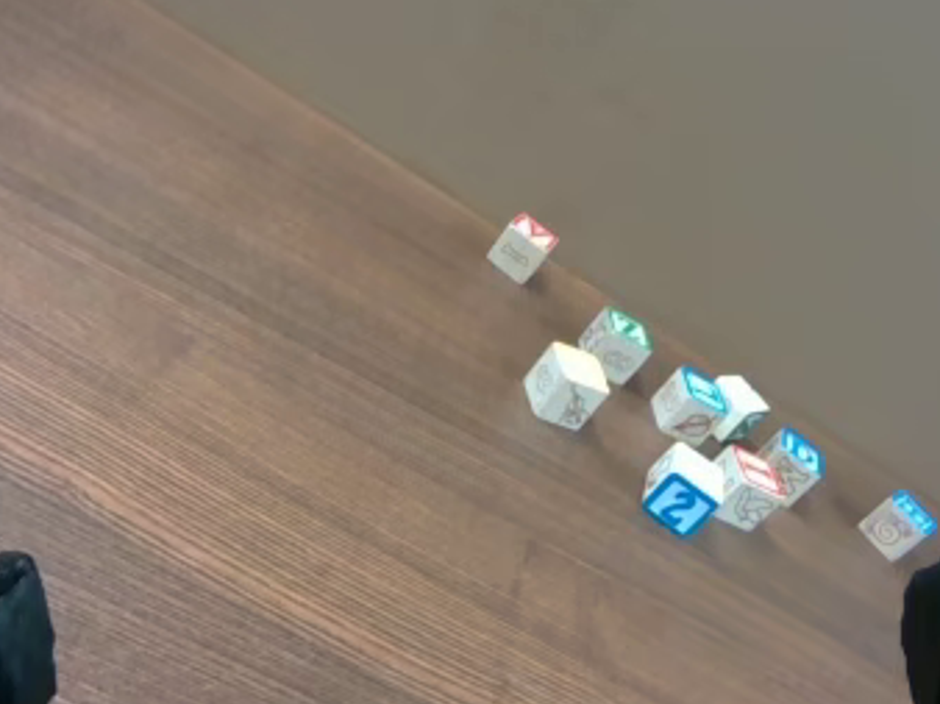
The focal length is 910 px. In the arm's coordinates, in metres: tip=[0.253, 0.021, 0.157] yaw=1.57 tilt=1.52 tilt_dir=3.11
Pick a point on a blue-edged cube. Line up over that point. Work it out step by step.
Blue-edged cube: pixel (679, 499)
Going straight down, the gripper lands: below the picture
Offset right in the picture ≈ 0.210 m
Offset up in the picture ≈ 0.273 m
Picture right, in the arm's axes = (cos(yaw), sin(yaw)) = (cos(1.57), sin(1.57)) = (0.001, 1.000)
Picture up, in the arm's axes = (-sin(yaw), cos(yaw)) = (-1.000, 0.001)
Move = offset right · picture right + offset up · picture up = 0.210 · (0.001, 1.000) + 0.273 · (-1.000, 0.001) = (-0.273, 0.210) m
Goal = tip + move = (0.253, 0.021) + (-0.273, 0.210) = (-0.020, 0.231) m
Distance to move = √((-0.273)² + 0.210²) = 0.344 m
Lined up to begin with (within 0.02 m)? 0.344 ≥ 0.02, so no
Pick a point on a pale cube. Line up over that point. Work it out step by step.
Pale cube: pixel (563, 385)
Going straight down, the gripper lands: below the picture
Offset right in the picture ≈ 0.138 m
Offset up in the picture ≈ 0.311 m
Picture right, in the arm's axes = (cos(yaw), sin(yaw)) = (cos(1.57), sin(1.57)) = (0.001, 1.000)
Picture up, in the arm's axes = (-sin(yaw), cos(yaw)) = (-1.000, 0.001)
Move = offset right · picture right + offset up · picture up = 0.138 · (0.001, 1.000) + 0.311 · (-1.000, 0.001) = (-0.311, 0.138) m
Goal = tip + move = (0.253, 0.021) + (-0.311, 0.138) = (-0.058, 0.159) m
Distance to move = √((-0.311)² + 0.138²) = 0.340 m
Lined up to begin with (within 0.02 m)? 0.340 ≥ 0.02, so no
